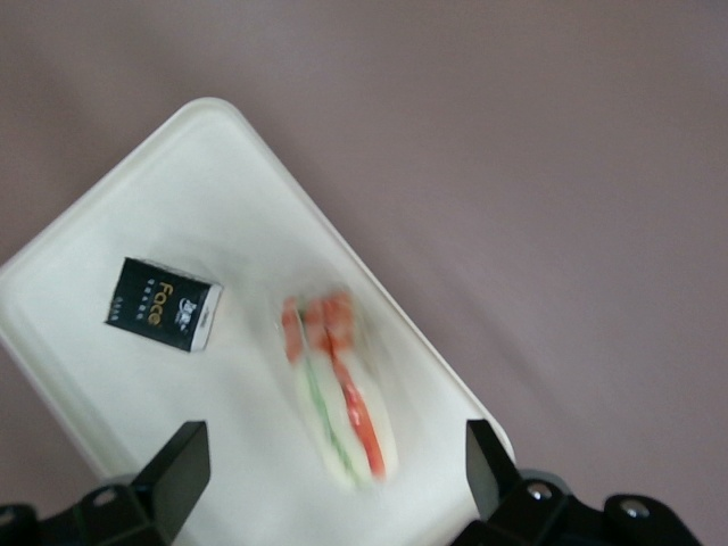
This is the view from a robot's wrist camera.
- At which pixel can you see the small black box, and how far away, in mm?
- x=162, y=305, 328 millimetres
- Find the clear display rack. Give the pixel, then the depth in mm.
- I can't tell, because I don't see any clear display rack.
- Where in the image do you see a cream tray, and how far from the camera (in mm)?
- x=171, y=205, 360 millimetres
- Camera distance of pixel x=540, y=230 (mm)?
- ~335 millimetres
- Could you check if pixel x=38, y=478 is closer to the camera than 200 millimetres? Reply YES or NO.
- NO
